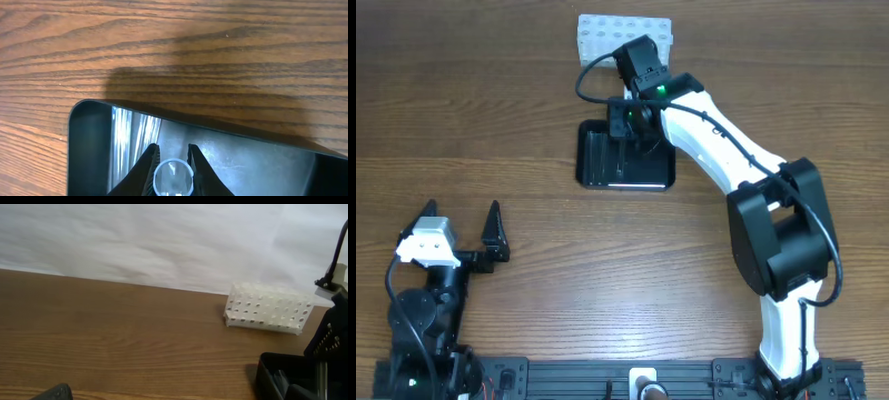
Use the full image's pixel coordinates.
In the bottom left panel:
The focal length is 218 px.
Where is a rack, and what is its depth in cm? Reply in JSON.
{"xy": [269, 308], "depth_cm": 47.6}
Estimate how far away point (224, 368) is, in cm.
37.6
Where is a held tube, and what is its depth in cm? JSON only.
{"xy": [320, 378], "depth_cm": 31.4}
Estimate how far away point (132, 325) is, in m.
0.449
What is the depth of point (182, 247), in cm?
58.1
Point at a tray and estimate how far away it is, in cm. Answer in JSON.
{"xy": [271, 380], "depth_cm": 30.6}
